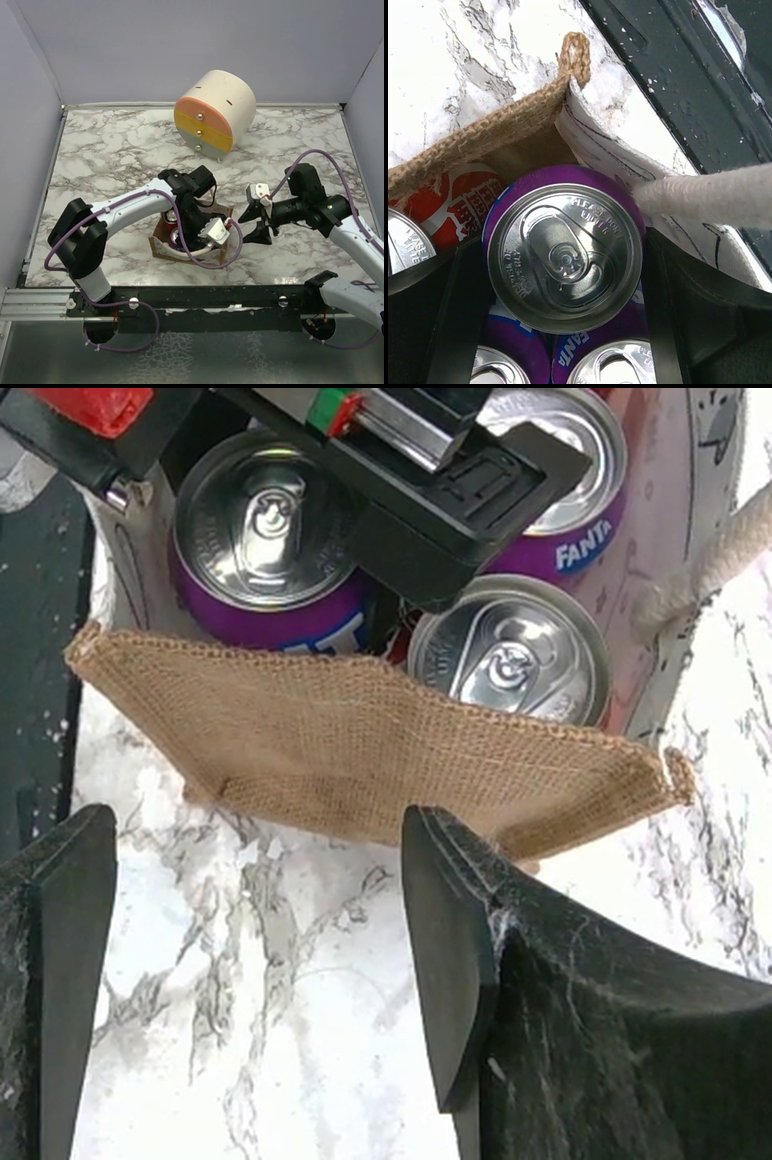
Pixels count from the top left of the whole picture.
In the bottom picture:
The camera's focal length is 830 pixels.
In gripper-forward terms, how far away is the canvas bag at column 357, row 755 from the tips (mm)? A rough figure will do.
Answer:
About 52 mm.
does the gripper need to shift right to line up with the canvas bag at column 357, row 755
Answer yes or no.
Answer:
Yes.
